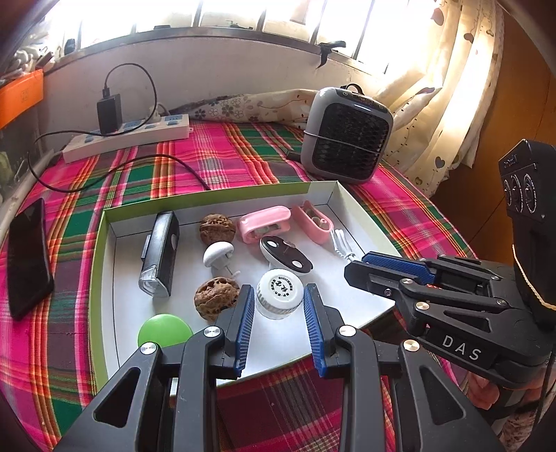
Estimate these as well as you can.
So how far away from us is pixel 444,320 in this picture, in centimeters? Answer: roughly 6.5 centimeters
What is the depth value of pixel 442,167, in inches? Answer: roughly 25.7 inches
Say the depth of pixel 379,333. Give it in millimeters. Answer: roughly 154 millimeters
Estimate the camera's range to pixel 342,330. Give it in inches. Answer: roughly 3.0 inches
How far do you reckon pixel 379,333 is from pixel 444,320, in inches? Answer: roughly 4.0 inches
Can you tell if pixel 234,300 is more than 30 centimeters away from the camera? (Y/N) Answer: N
